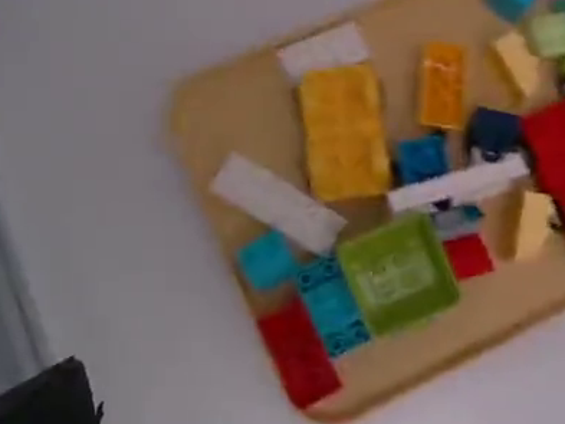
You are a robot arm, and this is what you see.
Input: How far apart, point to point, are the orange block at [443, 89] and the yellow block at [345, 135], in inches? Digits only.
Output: 3
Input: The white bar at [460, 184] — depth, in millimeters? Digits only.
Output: 375
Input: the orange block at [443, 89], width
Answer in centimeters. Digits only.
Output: 4
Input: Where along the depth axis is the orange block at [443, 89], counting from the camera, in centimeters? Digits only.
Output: 41
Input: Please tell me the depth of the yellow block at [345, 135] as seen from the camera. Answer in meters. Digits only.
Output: 0.39
